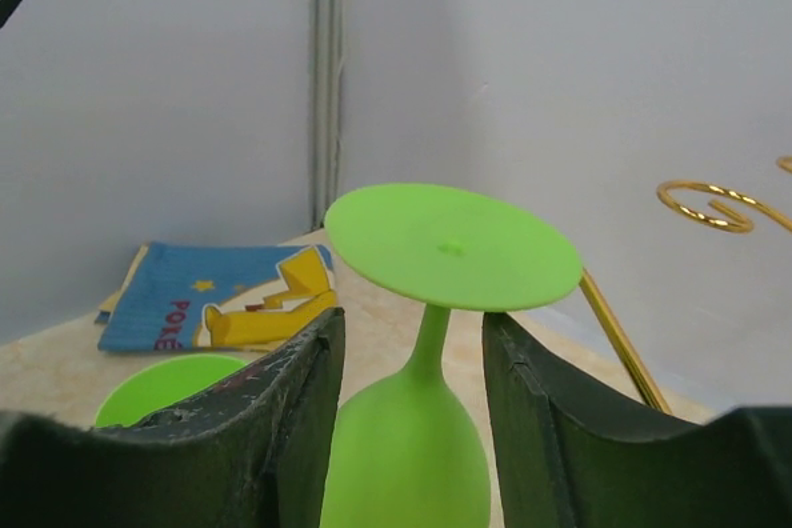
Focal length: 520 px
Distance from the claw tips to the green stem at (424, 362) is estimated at 25 mm.
